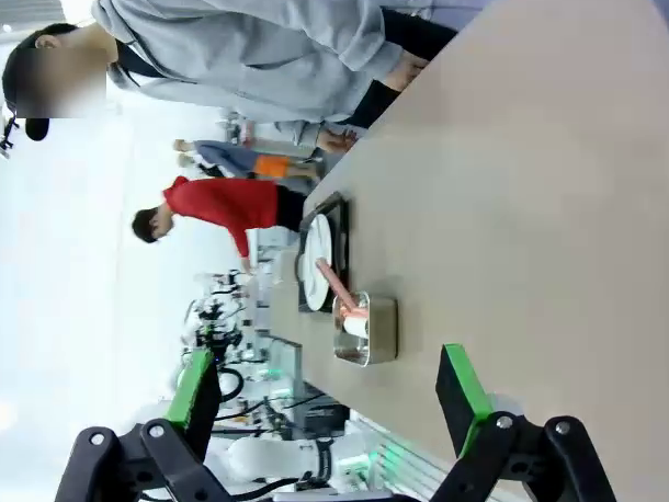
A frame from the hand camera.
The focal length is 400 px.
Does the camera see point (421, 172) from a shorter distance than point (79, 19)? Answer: yes
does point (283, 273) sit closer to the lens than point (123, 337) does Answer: yes
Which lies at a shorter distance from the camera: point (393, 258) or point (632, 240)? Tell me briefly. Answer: Point (632, 240) is in front.
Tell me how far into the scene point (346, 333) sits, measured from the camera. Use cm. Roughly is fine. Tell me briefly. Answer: 77 cm, roughly.
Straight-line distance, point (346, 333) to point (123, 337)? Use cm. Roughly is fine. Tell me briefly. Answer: I get 459 cm.
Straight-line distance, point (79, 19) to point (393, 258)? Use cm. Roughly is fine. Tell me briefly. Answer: roughly 471 cm
